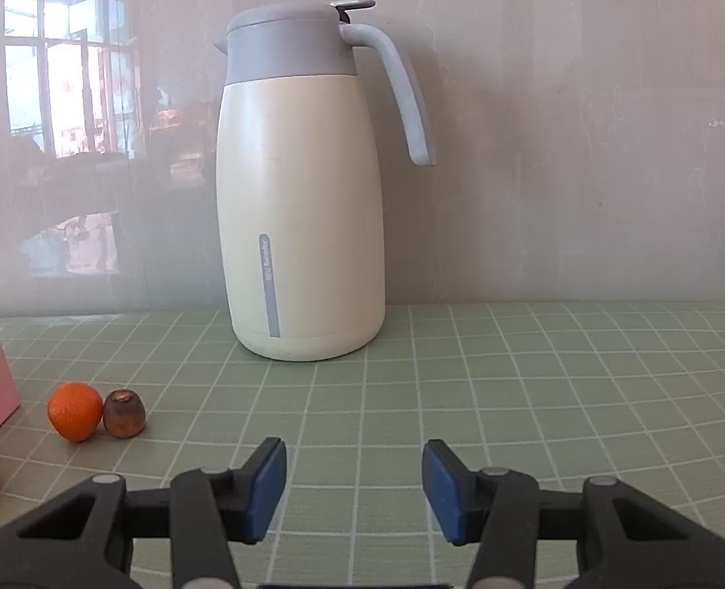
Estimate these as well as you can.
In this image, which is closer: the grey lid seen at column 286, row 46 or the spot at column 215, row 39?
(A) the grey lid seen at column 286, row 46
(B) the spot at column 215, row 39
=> A
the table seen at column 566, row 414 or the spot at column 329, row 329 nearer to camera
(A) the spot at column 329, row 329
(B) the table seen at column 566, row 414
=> B
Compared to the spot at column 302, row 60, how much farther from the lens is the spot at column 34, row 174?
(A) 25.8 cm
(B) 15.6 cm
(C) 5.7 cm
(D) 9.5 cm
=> B
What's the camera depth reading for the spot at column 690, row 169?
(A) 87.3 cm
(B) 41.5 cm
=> B
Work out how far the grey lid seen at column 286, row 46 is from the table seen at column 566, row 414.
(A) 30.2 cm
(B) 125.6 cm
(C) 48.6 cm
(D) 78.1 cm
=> A
